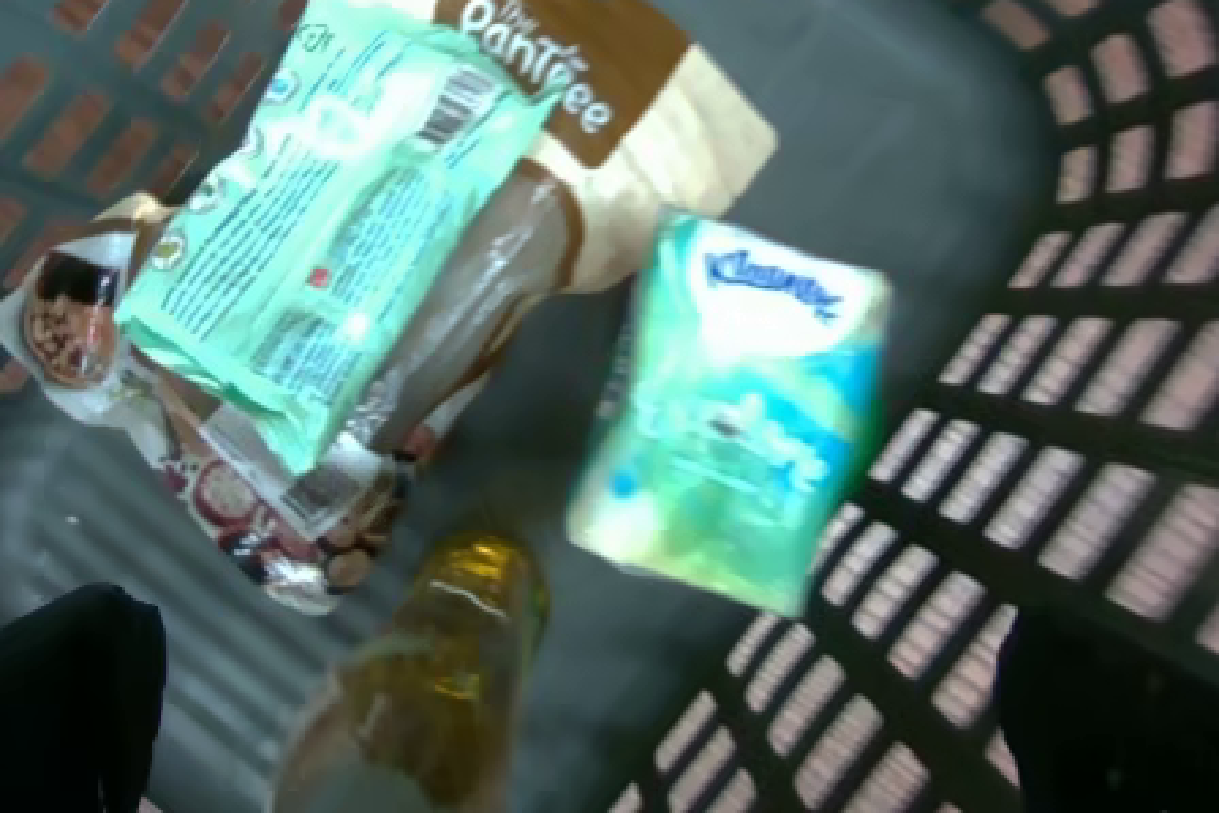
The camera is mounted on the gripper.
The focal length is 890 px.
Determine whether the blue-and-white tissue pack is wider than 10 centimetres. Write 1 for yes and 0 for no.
0
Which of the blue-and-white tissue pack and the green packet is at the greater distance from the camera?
the green packet
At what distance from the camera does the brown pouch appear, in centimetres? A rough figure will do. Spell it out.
twenty-six centimetres
